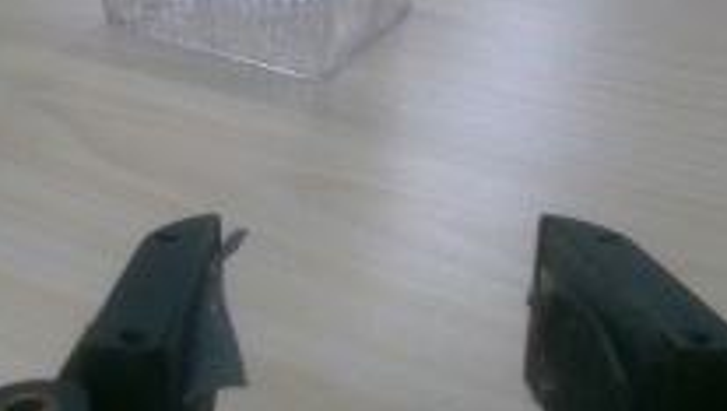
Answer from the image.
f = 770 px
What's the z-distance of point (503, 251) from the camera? 0.199 m or so.
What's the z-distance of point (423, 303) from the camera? 0.181 m or so.
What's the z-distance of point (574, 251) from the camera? 0.092 m or so.
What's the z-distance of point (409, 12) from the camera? 0.314 m or so.
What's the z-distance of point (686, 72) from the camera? 0.287 m or so.
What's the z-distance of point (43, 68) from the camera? 0.261 m or so.
